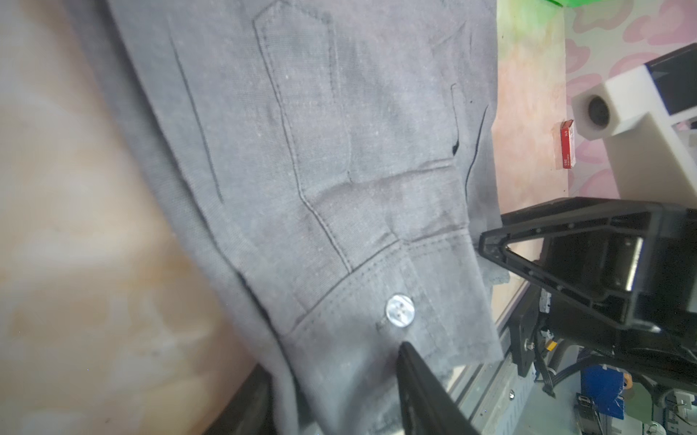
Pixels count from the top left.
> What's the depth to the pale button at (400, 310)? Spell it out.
Ten centimetres
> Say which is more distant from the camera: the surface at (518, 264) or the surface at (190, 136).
The surface at (518, 264)
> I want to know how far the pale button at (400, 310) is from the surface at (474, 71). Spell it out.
Seventeen centimetres
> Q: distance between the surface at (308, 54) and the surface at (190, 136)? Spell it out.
Five centimetres
